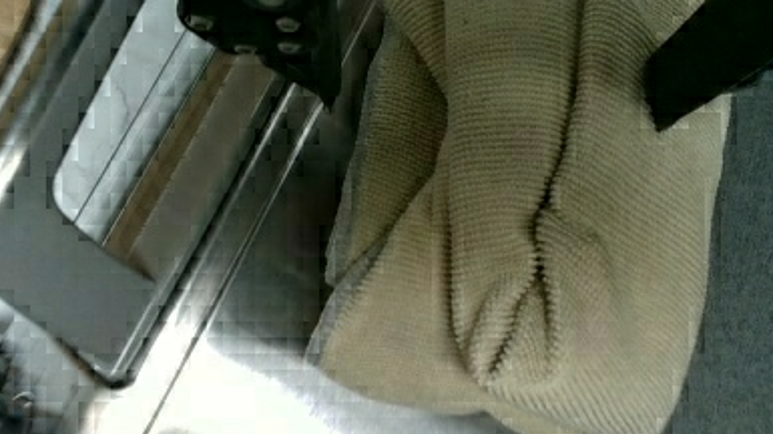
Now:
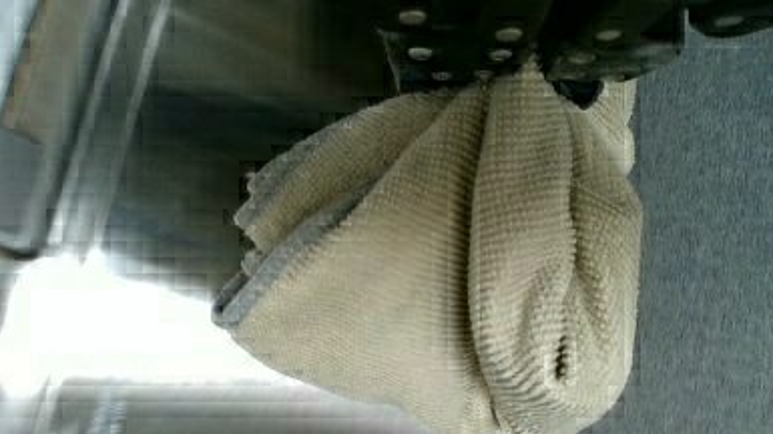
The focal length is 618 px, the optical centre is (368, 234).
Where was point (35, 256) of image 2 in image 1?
[127, 383]
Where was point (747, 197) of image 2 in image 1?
out of view
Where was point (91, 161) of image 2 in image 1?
[195, 295]
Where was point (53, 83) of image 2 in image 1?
[175, 217]
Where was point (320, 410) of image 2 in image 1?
out of view
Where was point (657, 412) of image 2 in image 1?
out of view
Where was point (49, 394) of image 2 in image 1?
out of view
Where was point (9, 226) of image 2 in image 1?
[110, 349]
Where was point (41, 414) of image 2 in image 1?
out of view
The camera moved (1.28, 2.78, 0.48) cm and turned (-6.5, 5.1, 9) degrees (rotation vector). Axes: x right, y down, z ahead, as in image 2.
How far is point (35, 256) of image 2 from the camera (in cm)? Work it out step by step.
In image 1: (127, 383)
Lens distortion: small
With the camera's turn undone = (127, 383) rotated by (6.5, -5.1, -9) degrees = (90, 355)
Parallax in y = 355 − 256 = 99 px
Pixels from centre = 355 − 234 = 121 px
Depth = (focal length × move down − pixels from centre × move ahead) / parallax = (618 × 2.78 − 121 × 0.48) / 99 = (1718.04 − 58.08) / 99 = 1659.96 / 99 = 16.8 cm
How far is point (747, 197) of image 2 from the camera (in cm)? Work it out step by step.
In image 1: out of view, so can't triangulate
Estimated depth ≈ 38.8 cm
